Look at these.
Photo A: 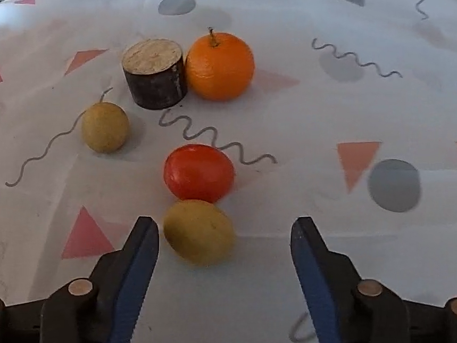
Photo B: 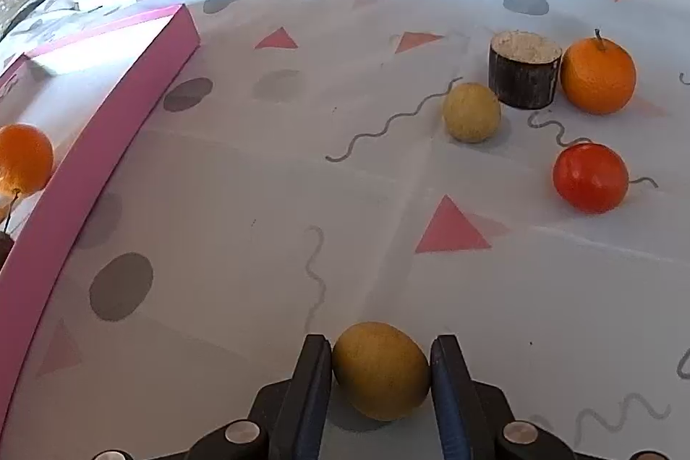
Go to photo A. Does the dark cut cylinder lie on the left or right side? Left
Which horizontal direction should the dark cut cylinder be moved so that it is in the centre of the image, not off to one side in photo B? Left
